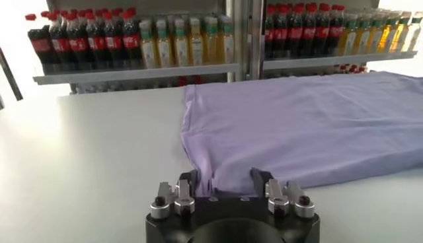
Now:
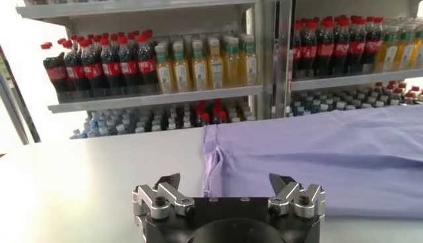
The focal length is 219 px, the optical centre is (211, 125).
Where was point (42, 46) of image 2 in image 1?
[26, 17]
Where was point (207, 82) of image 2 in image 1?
[188, 59]
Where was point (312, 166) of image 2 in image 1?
[262, 109]
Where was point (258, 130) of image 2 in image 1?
[226, 89]
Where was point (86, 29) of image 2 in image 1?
[68, 4]
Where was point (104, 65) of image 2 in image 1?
[89, 39]
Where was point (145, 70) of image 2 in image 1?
[130, 46]
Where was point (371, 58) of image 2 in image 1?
[334, 42]
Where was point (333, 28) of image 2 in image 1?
[302, 13]
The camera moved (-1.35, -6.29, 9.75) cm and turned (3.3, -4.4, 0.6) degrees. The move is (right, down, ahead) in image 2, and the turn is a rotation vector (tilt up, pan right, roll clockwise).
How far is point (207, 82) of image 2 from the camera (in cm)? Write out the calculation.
Same point in image 1: (188, 59)
Lens distortion: small
With the camera's turn undone = (188, 59) rotated by (-3.3, 4.4, -0.6) degrees = (205, 73)
Disparity in y = 73 − 82 = -9 px, too small to triangulate
Depth ≈ 93.3 cm
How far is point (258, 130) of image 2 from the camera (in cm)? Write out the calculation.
Same point in image 1: (226, 89)
Lens distortion: small
With the camera's turn undone = (226, 89) rotated by (-3.3, 4.4, -0.6) degrees = (243, 101)
Disparity in y = 101 − 130 = -29 px
Pixels from centre = 101 − 125 = -24 px
Depth = (focal length × move down − pixels from centre × move ahead) / disparity = (219 × (-6.29) − (-24) × 9.75) / (-29) = (-1377.51 − (-234)) / (-29) = -1143.51 / (-29) = 39.4 cm
